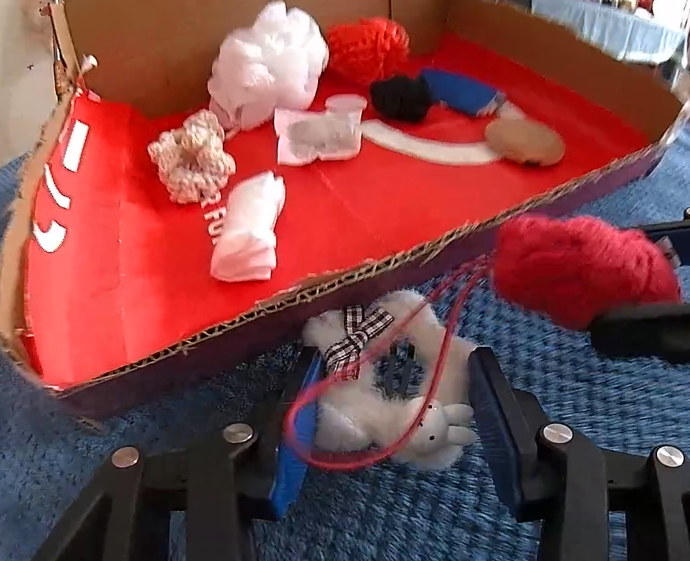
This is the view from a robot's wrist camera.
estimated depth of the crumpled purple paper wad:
Can't see any crumpled purple paper wad.
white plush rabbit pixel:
399,399
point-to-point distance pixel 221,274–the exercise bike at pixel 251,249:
Exercise bike not found.
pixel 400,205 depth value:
7.6 inches.
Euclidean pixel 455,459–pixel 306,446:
1.9 inches.
